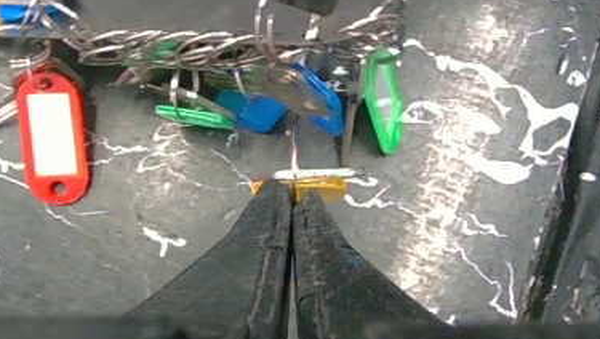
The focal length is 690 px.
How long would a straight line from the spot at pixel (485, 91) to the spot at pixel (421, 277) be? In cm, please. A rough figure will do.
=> The direct distance between the spot at pixel (485, 91) and the spot at pixel (421, 277) works out to 7 cm.
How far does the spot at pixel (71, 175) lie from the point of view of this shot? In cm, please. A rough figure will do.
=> The camera sees the spot at pixel (71, 175) at a depth of 25 cm.
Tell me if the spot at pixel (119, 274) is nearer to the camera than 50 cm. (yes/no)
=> Yes.
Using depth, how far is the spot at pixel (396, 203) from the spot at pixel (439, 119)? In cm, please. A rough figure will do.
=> distance from the spot at pixel (396, 203) to the spot at pixel (439, 119) is roughly 4 cm
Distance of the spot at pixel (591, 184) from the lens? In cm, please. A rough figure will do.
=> The distance between the lens and the spot at pixel (591, 184) is 27 cm.
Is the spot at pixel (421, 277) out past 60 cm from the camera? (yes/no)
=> No.
